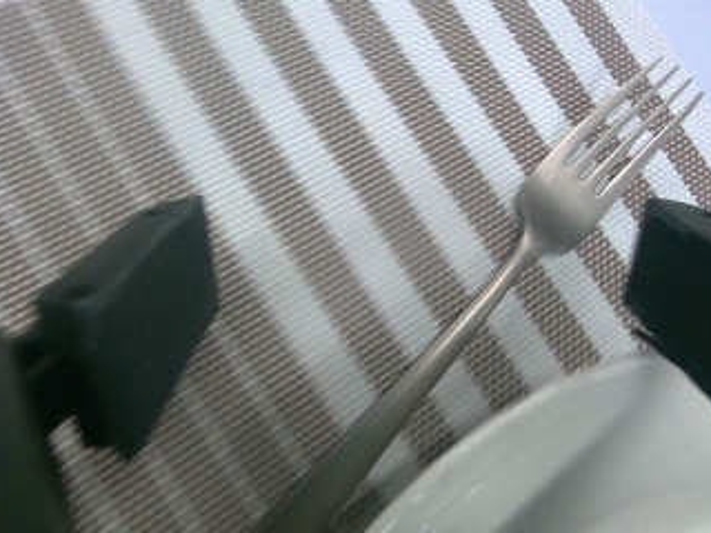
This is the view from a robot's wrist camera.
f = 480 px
Q1. Distance from the point at <54, 345> to the striped placemat near <287, 189> (cm)? Roughly is fine.
A1. 7

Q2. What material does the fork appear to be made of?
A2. It appears to be made of metal.

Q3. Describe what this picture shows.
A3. A silver fork lies on a brown and white striped woven placemat beside part of a pale dish, with dark gripper fingers at the left and right edges.

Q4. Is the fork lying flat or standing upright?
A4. The fork is lying flat.

Q5. From the camera, how far is the striped placemat near <287, 189> (cm)? Roughly is fine.
A5. 12

